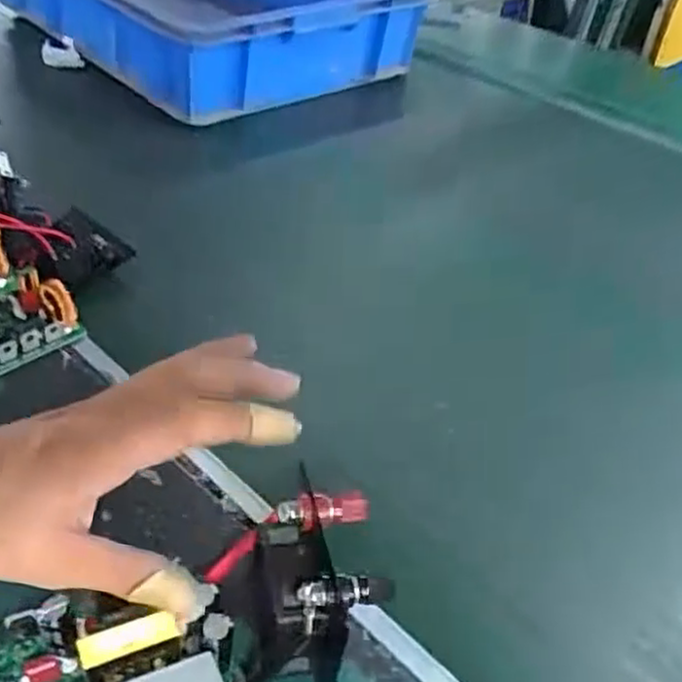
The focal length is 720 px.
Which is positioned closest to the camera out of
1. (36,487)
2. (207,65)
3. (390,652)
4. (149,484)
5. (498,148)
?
(36,487)

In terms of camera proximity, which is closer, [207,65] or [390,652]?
[390,652]

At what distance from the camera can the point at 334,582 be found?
0.32 metres

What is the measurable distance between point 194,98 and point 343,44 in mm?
216

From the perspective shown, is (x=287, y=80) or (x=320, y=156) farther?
(x=287, y=80)

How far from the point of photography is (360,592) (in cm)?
33.0

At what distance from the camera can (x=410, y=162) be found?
984mm

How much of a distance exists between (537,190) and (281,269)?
353mm

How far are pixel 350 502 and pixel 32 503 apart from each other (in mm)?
166

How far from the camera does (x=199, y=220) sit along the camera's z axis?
0.98m

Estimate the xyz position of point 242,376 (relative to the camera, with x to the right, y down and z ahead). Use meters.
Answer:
(-0.042, 0.015, 0.296)

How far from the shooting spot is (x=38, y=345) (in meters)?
0.54

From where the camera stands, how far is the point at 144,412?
270 mm

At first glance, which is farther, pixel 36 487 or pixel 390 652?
pixel 390 652

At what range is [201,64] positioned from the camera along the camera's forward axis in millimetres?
871

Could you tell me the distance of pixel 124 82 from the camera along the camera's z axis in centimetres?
101.0

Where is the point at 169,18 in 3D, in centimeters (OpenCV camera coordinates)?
(-21.9, -40.3, 91.2)

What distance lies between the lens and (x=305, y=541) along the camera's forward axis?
1.187 feet

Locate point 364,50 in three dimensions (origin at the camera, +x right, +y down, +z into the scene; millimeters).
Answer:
(25, -394, 1029)

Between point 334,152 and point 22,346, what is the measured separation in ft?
1.70

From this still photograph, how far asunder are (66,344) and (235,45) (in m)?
0.52

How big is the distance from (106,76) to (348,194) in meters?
0.40

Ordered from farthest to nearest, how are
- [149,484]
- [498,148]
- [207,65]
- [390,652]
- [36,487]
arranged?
[498,148], [207,65], [149,484], [390,652], [36,487]
